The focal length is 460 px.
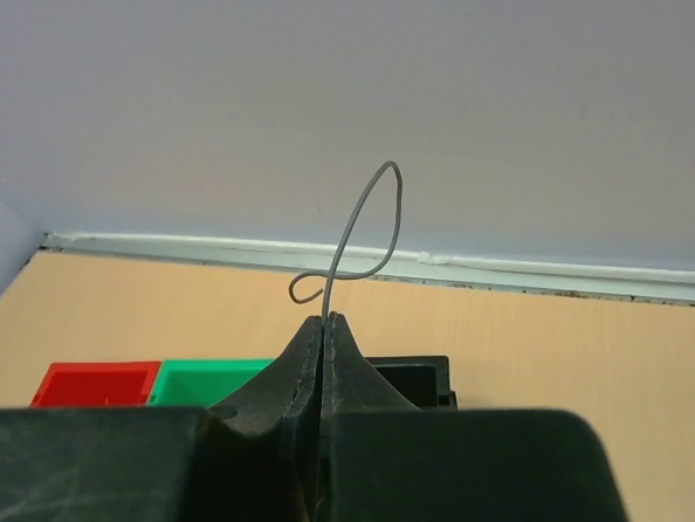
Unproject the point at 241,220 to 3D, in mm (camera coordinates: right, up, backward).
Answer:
(-127, 48, -554)

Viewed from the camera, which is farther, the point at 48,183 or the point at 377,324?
the point at 48,183

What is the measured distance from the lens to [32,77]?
1.492ft

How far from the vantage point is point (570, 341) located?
1.306 ft

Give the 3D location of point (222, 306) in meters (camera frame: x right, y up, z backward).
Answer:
(-0.141, -0.051, -0.523)

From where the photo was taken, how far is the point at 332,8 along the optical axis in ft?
1.035

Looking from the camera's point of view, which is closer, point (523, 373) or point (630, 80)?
point (630, 80)

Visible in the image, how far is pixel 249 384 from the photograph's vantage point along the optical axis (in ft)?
0.298

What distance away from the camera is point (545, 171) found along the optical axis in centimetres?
37.5

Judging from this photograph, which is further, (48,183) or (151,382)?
(48,183)

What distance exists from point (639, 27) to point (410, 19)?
13.7cm

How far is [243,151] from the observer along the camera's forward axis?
456 mm

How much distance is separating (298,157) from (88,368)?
0.271m

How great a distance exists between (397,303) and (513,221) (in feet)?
0.445

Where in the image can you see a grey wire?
(358,224)

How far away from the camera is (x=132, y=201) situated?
1.935ft

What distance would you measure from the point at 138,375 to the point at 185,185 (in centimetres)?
22.9

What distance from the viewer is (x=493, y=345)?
413 millimetres
